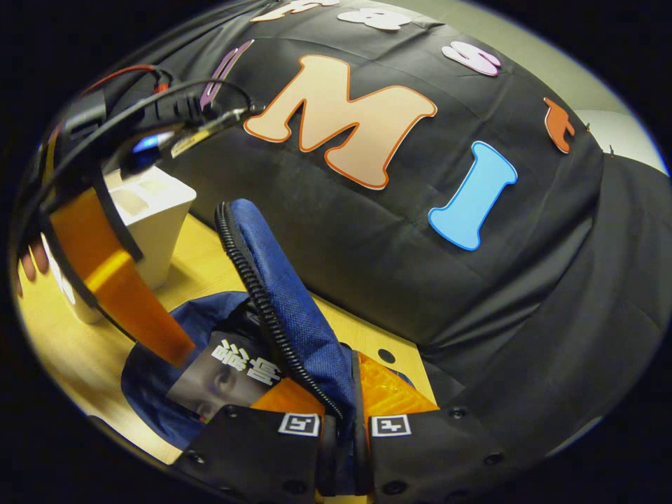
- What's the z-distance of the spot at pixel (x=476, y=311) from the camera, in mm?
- Depth: 535 millimeters.
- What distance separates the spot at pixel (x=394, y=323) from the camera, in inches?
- Somewhere near 22.9 inches.
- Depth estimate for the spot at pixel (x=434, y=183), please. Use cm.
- About 44.3 centimeters from the camera.
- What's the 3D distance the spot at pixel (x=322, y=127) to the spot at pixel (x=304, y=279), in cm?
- Roughly 42.2 centimeters.
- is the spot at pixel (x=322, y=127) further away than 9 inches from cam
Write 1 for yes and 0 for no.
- 1
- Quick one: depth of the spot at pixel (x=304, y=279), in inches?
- The depth is 22.4 inches.
